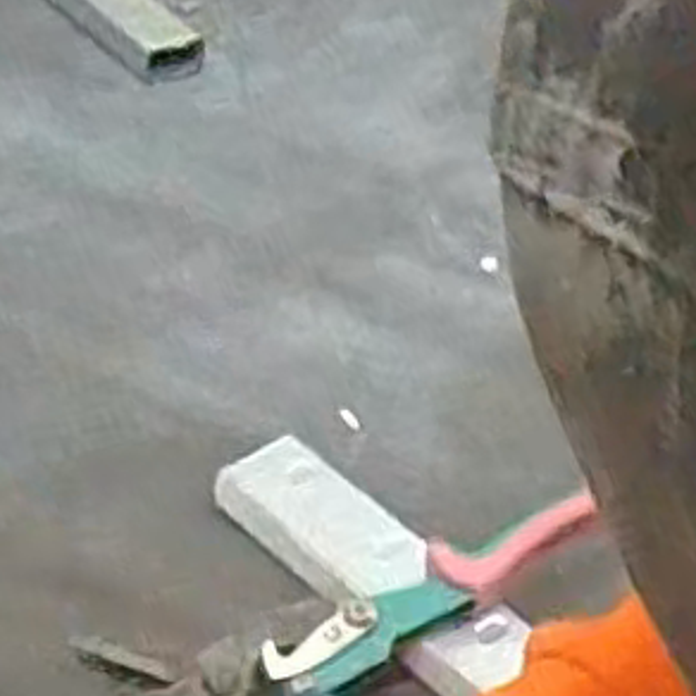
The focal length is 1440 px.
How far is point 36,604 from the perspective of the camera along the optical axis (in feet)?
1.711

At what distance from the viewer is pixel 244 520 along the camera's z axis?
0.556 meters

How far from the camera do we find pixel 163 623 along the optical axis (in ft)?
1.699

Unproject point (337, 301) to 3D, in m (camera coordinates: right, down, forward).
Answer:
(-0.005, -0.022, 0.695)

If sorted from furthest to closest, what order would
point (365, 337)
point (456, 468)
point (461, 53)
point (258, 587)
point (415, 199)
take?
point (461, 53), point (415, 199), point (365, 337), point (456, 468), point (258, 587)

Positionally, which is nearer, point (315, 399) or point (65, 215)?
point (315, 399)

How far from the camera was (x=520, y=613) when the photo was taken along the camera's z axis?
528mm

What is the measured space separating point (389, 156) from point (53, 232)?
199 mm

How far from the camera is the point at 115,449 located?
598 millimetres

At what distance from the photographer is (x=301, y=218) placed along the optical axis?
29.43 inches

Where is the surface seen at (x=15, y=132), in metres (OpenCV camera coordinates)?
(-0.183, -0.118, 0.792)

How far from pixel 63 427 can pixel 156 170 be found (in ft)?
0.687

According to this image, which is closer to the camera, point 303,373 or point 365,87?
point 303,373

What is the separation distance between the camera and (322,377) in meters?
0.651

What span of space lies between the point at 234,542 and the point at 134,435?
7.8 cm

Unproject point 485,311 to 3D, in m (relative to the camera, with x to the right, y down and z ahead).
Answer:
(0.066, -0.018, 0.708)

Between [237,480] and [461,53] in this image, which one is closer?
[237,480]

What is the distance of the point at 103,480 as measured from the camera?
0.585 metres

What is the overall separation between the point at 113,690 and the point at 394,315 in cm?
26.8

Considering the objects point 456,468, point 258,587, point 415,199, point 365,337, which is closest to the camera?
point 258,587

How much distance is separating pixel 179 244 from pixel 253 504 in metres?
0.204

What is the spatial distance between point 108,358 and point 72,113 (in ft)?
0.757

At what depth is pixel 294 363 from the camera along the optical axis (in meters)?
0.654
